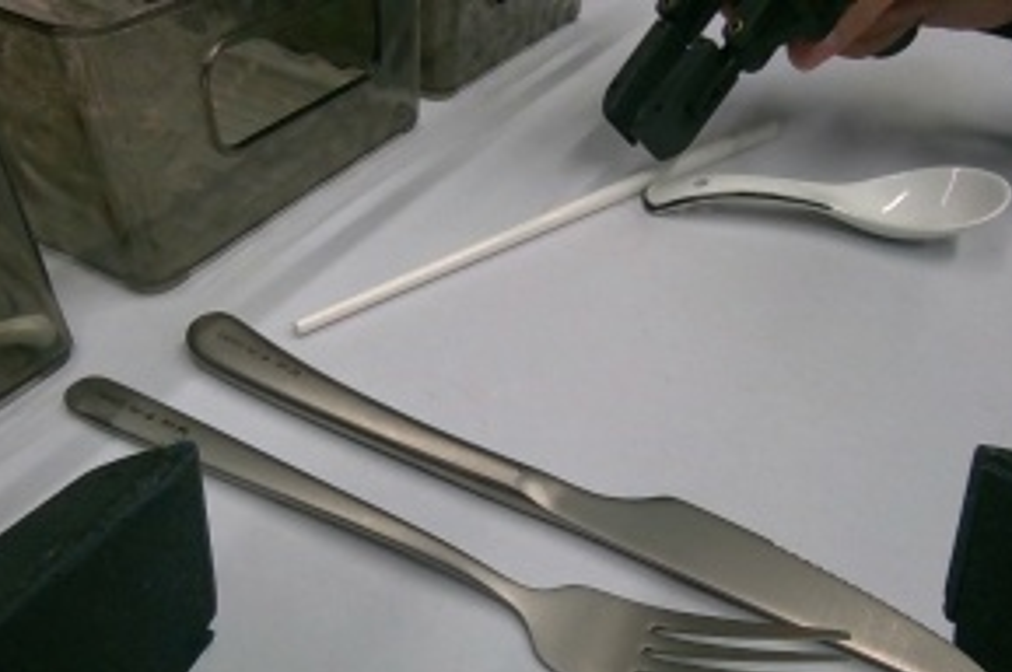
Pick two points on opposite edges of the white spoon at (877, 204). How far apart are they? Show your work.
Physical span ≈ 13.9 cm
Edge pixels: (646, 204), (1006, 204)
Apparent span = 1006 − 646 = 360 px
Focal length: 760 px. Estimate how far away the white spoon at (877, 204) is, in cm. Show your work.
Depth = focal length × physical span ÷ apparent span = 760 × 13.9 ÷ 360 = 29.3 cm
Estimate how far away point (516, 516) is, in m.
0.186
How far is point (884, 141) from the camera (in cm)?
35.2
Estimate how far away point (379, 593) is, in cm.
16.8
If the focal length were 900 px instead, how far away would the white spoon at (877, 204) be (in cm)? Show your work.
Depth = focal length × physical span ÷ apparent span = 900 × 13.9 ÷ 360 = 34.8 cm
